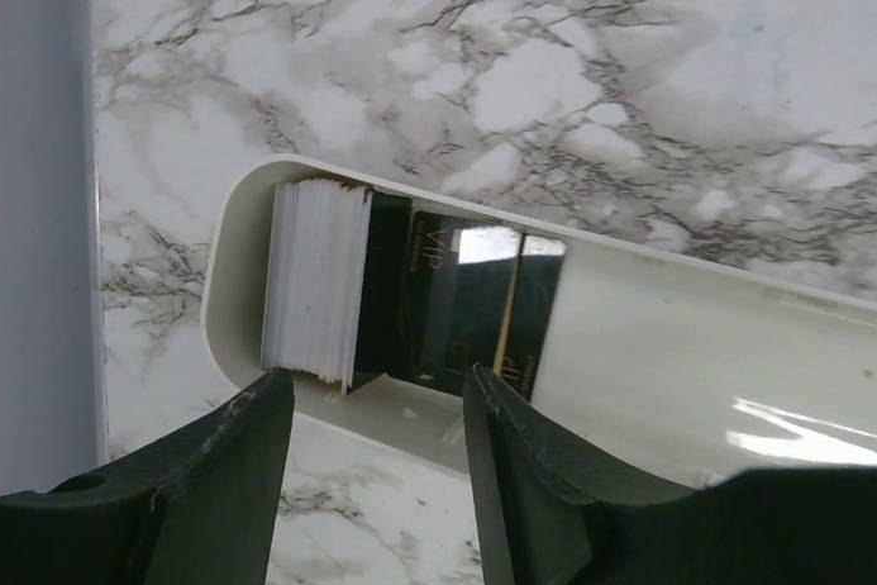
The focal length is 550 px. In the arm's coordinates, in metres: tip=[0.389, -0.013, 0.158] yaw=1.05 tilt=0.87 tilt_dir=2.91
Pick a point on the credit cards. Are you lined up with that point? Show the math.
Credit cards: at (454, 298)
Spot straight below the gripper: (469, 337)
Error right in the picture ~ -0.007 m
Error up in the picture ~ 0.019 m
Picture right, in the arm's axes = (cos(yaw), sin(yaw)) = (cos(1.05), sin(1.05)) = (0.498, 0.867)
Picture up, in the arm's axes = (-sin(yaw), cos(yaw)) = (-0.867, 0.498)
Move = error right * picture right + error up * picture up = -0.007 * (0.498, 0.867) + 0.019 * (-0.867, 0.498) = (-0.020, 0.003) m
Target = tip + move = (0.389, -0.013) + (-0.020, 0.003) = (0.369, -0.010) m
Distance to move = sqrt((-0.020)**2 + 0.003**2) = 0.02022 m
Lined up (within 0.02 m)? 0.02022 >= 0.02, so no
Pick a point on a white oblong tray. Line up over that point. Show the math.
White oblong tray: at (689, 355)
Spot straight below the gripper: (469, 337)
Error right in the picture ~ 0.099 m
Error up in the picture ~ -0.006 m
Picture right, in the arm's axes = (cos(yaw), sin(yaw)) = (cos(1.05), sin(1.05)) = (0.498, 0.867)
Picture up, in the arm's axes = (-sin(yaw), cos(yaw)) = (-0.867, 0.498)
Move = error right * picture right + error up * picture up = 0.099 * (0.498, 0.867) + (-0.006) * (-0.867, 0.498) = (0.055, 0.083) m
Target = tip + move = (0.389, -0.013) + (0.055, 0.083) = (0.444, 0.070) m
Distance to move = sqrt(0.055**2 + 0.083**2) = 0.100 m
Already lined up (within 0.02 m)? 0.100 >= 0.02, so no
